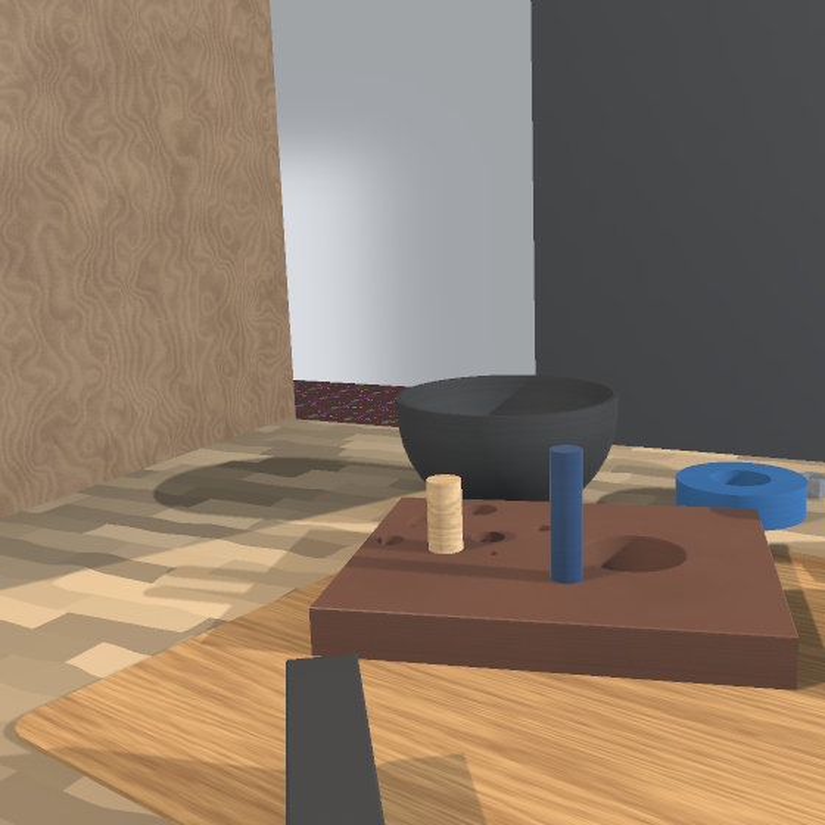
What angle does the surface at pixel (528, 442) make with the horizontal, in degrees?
around 85°
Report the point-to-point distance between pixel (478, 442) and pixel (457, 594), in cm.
around 14 cm
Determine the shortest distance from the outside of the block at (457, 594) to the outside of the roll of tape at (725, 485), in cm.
around 3 cm
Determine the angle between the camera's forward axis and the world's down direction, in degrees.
around 78°
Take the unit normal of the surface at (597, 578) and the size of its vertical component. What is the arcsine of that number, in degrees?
around 90°
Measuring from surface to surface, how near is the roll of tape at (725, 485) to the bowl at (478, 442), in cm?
around 4 cm
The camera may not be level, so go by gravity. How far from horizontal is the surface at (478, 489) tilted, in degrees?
around 58°
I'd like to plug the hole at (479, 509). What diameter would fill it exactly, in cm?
around 2 cm
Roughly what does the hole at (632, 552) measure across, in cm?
around 5 cm
